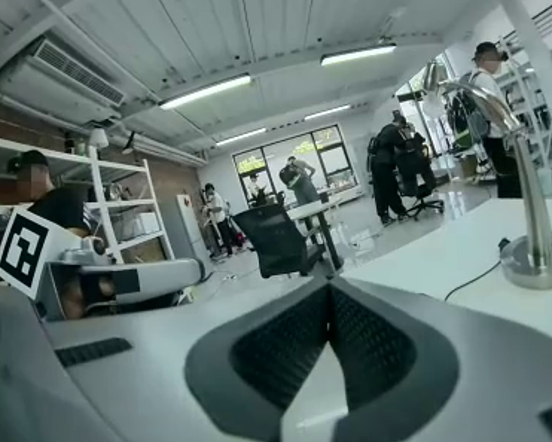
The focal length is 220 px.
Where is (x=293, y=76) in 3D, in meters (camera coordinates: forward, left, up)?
(3.154, -0.206, 2.311)

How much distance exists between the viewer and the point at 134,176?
2896mm

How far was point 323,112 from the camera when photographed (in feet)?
13.151

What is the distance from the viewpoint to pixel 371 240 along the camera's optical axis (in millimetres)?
2828

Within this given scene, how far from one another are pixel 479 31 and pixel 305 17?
3.082 m

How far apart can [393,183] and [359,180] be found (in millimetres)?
1332

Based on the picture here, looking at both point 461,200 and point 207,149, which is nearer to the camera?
point 461,200

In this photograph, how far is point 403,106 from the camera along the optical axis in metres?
3.676

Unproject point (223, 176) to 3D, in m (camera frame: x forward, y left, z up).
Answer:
(4.526, 1.062, 0.866)

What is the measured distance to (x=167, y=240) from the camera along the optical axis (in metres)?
2.976

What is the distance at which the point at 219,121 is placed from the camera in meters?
4.203

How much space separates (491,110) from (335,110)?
4.446 metres

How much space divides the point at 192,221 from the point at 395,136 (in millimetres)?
3558

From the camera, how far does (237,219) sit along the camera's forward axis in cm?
190.8

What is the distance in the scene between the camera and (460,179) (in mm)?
2917

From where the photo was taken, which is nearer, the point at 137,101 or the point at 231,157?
the point at 137,101

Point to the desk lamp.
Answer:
(542, 259)

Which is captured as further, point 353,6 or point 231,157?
point 231,157
